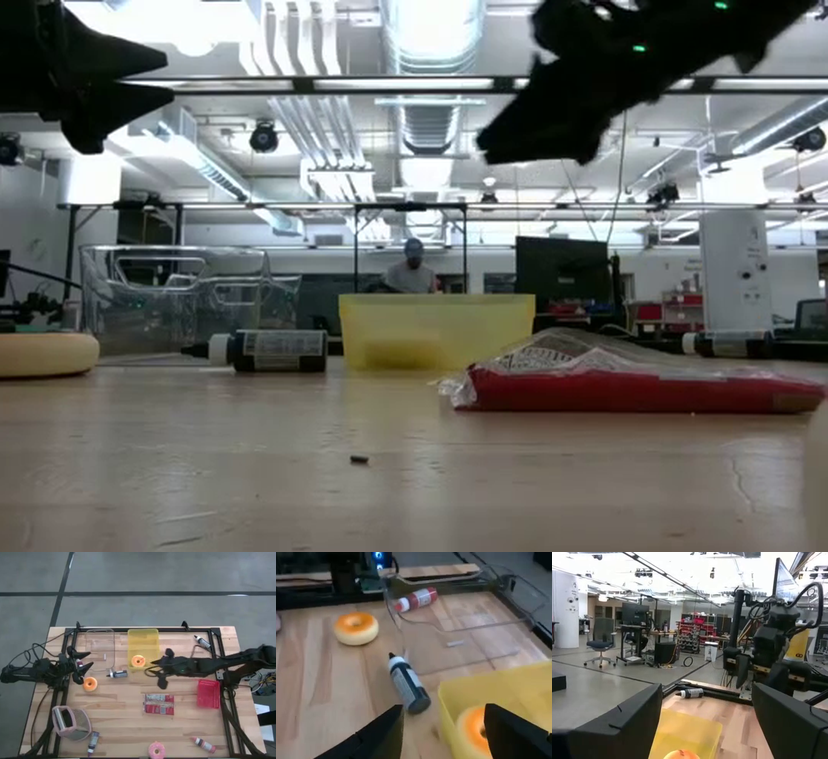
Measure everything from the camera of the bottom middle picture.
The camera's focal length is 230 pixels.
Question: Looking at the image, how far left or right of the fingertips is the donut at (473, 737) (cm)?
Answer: 4.4 centimetres to the right.

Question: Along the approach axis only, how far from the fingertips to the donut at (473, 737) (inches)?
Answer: 5.4 inches.

